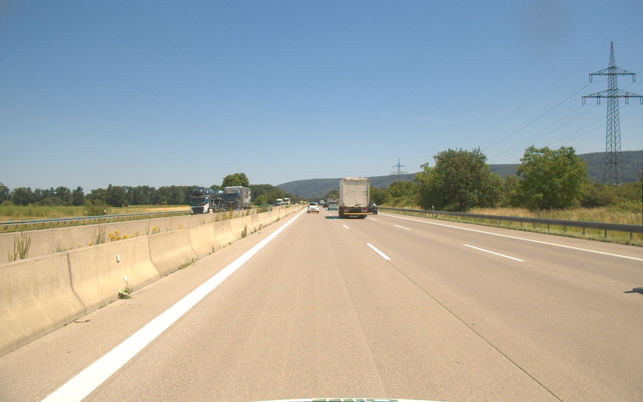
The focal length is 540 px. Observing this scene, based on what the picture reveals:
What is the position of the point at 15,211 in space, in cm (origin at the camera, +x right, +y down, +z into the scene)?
(-3360, 147, 5835)

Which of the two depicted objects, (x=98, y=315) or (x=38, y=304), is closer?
(x=38, y=304)

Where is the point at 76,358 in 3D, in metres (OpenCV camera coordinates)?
(-2.44, 1.49, 5.26)

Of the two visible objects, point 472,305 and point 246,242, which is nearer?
point 472,305

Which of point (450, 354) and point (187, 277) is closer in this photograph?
point (450, 354)

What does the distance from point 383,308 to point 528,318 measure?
2.00 metres

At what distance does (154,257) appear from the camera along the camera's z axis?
10.9 metres

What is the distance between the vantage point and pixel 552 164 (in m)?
60.3

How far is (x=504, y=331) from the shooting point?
6.57 metres

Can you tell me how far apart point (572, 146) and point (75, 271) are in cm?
6295

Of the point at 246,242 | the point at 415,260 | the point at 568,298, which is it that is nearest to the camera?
the point at 568,298

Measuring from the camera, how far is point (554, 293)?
9.41m

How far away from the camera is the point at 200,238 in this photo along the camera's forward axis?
610 inches

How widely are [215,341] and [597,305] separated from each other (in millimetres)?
5907

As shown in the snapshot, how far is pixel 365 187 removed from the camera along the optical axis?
51759mm

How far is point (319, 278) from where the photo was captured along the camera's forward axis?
11.0 m

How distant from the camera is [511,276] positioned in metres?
11.5

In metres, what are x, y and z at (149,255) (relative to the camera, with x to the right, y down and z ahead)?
(-3.49, 1.08, 10.62)

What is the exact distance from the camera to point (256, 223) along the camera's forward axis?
98.8 ft

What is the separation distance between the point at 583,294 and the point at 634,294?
924 millimetres

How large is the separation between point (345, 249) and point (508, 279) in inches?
292

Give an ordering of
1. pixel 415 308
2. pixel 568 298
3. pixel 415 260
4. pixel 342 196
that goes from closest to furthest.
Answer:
pixel 415 308, pixel 568 298, pixel 415 260, pixel 342 196

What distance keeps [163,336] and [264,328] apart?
1.17 meters
